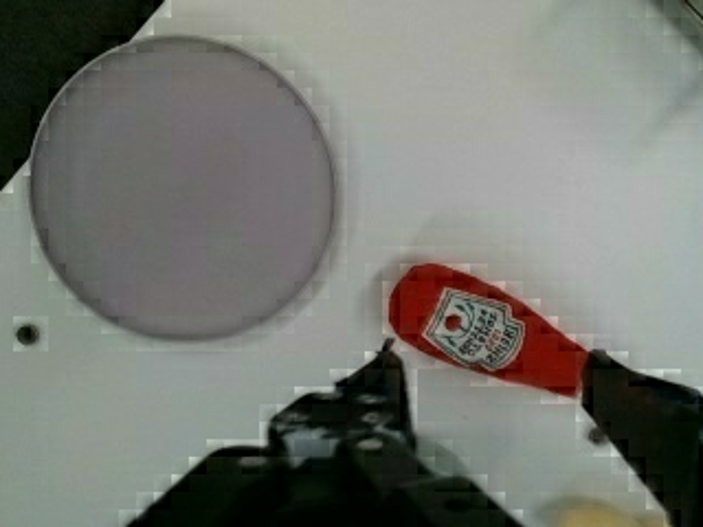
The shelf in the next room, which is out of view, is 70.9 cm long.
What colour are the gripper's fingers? Black
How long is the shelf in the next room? The shelf in the next room is 70.9 cm long.
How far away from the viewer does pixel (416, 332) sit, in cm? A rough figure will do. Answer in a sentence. The distance from the camera to pixel (416, 332) comes out to 52cm.
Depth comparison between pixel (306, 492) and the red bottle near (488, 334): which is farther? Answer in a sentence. Between pixel (306, 492) and the red bottle near (488, 334), the object deeper in the scene is the red bottle near (488, 334).
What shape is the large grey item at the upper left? Round, like a disc
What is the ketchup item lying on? It is lying on a white surface.
